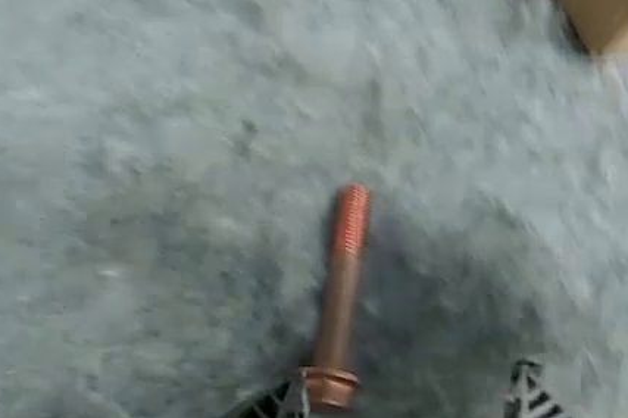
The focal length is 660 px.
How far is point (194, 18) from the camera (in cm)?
24.5
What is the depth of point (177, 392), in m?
0.20
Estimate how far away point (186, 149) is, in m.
0.23
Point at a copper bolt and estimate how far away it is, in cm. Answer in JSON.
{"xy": [339, 287], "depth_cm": 21.4}
